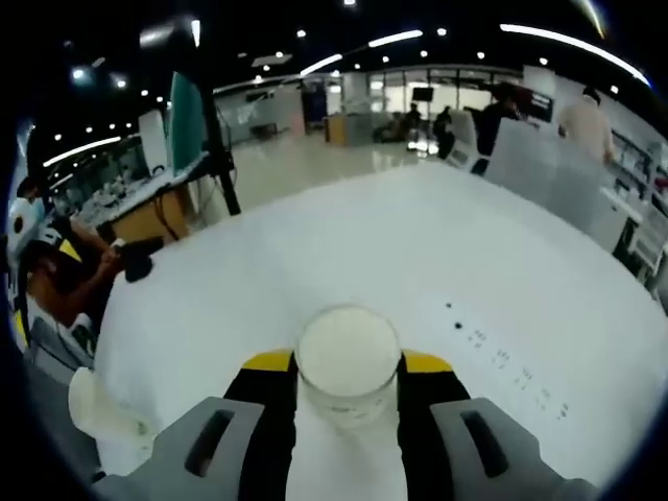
**Question:** Quick one: the spot at [207, 320] nearer the lens than the spot at [463, 223]? Yes or no?
**Answer:** Yes.

**Question:** What depth does the camera see the spot at [353, 146] at (inches)? No need to be exact.
**Answer:** 188

**Question:** Can you tell how far the spot at [468, 105] is from the camera (inches)? No need to be exact.
**Answer:** 142

**Question:** How far is the spot at [276, 331] from me, looking through this camera (inches)? No need to be exact.
**Answer:** 10

**Question:** I want the one farther from the camera, the spot at [356, 330] or the spot at [182, 362].
**Answer:** spot at [182, 362]

